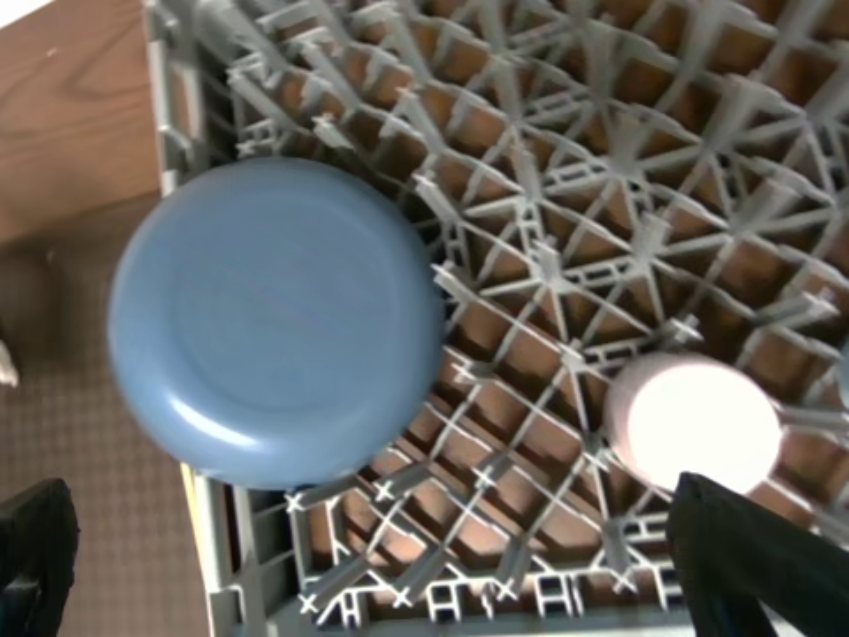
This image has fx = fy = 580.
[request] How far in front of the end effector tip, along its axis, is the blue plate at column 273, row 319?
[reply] 20.1 centimeters
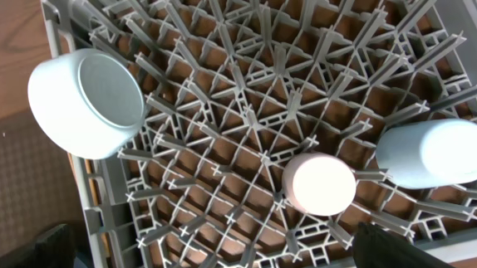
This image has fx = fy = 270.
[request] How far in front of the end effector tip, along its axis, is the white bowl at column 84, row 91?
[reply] 17.0 centimeters
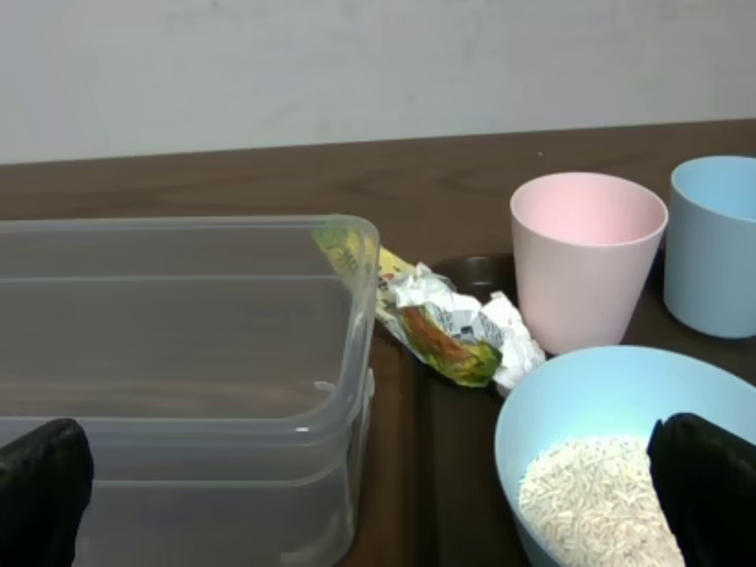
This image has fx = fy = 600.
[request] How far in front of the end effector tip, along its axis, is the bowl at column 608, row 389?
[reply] 13.8 centimeters
